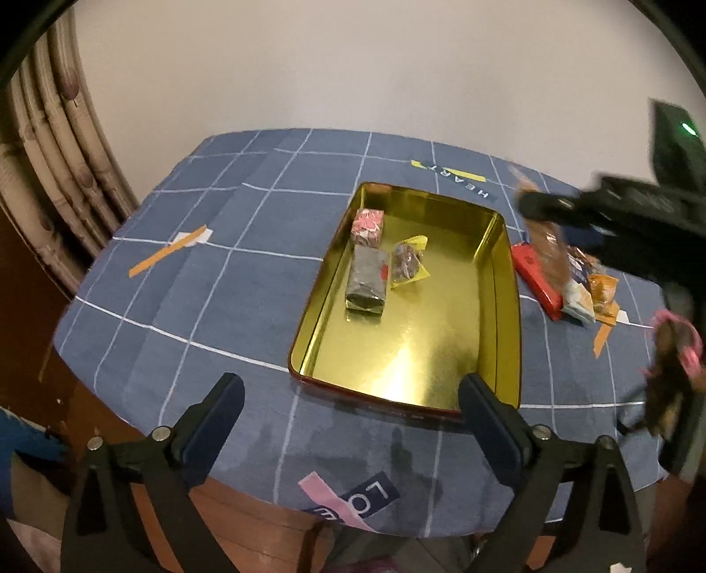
The real-world distance between the grey packet near (366,291) and the pink snack near (366,231) is approximately eight centimetres.
To grasp the grey packet near (366,291), the gripper must open about three centimetres.
